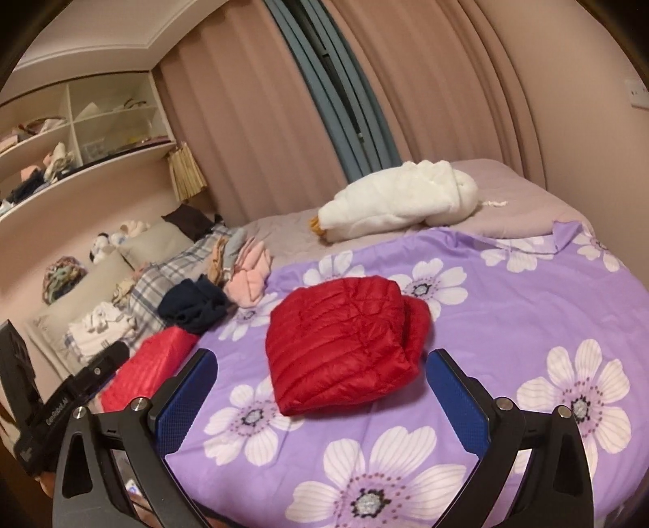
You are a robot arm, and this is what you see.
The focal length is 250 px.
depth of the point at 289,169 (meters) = 1.48
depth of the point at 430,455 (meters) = 0.25
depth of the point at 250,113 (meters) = 1.31
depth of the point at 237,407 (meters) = 0.47
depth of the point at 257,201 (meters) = 1.65
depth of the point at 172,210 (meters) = 1.59
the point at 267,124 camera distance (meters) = 1.34
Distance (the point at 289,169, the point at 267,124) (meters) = 0.35
